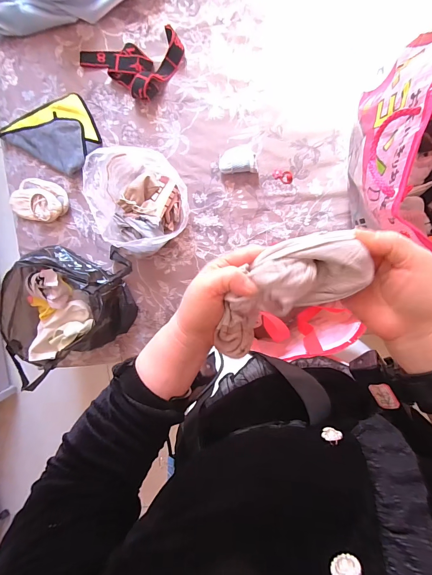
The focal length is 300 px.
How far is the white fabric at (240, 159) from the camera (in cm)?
76.6
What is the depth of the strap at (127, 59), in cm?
76.8
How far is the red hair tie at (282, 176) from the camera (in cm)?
78.1
